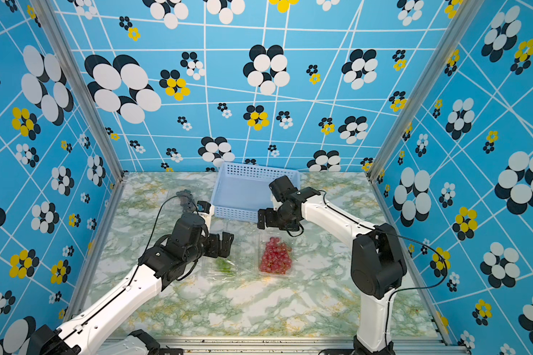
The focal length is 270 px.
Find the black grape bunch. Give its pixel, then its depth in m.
(185, 199), 1.094 m
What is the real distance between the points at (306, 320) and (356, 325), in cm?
15.3
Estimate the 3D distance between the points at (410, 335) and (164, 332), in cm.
74.3
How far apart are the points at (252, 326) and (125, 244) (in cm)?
54.7
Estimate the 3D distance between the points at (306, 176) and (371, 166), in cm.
30.1
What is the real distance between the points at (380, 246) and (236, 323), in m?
0.488
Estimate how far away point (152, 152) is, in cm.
118.3
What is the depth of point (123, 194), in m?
1.166
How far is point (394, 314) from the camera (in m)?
0.835
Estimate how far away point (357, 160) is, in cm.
120.5
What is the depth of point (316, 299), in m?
0.870
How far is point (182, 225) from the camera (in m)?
0.581
